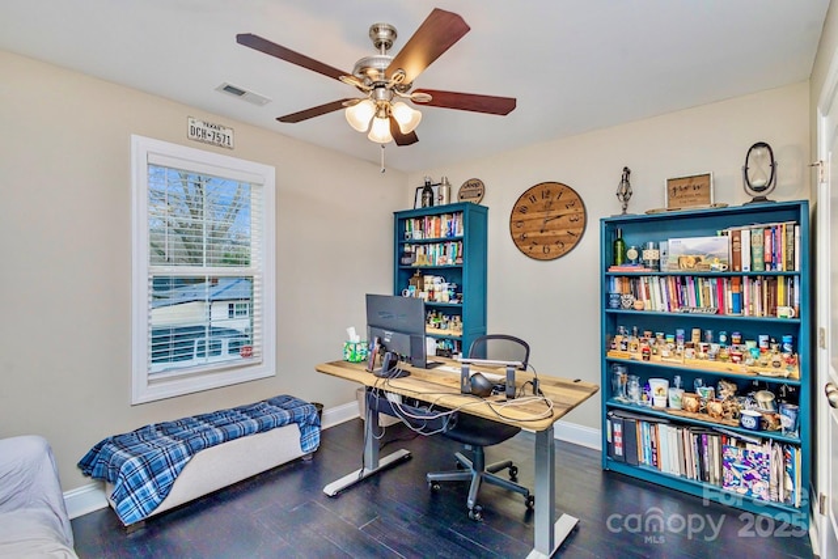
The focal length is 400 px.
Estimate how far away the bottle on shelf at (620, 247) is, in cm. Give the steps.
Edges: (619, 228), (619, 265)
Actual size ≈ 26.9 cm
Apparent size = 265 - 228 = 37 px
Distance from the camera = focal length × actual size / apparent size = 400 × 26.9 / 37 = 290.8 cm
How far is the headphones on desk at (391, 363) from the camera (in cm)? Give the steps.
Edges: (372, 372), (409, 372)
Actual size ≈ 21.4 cm
Apparent size = 409 - 372 = 37 px
Distance from the camera = focal length × actual size / apparent size = 400 × 21.4 / 37 = 231.4 cm
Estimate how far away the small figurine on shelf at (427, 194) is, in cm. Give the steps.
Edges: (427, 177), (427, 207)
Actual size ≈ 31.1 cm
Apparent size = 207 - 177 = 30 px
Distance from the camera = focal length × actual size / apparent size = 400 × 31.1 / 30 = 414.7 cm
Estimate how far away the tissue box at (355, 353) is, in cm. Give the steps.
Edges: (342, 351), (368, 351)
Actual size ≈ 17.5 cm
Apparent size = 368 - 342 = 26 px
Distance from the camera = focal length × actual size / apparent size = 400 × 17.5 / 26 = 269.2 cm
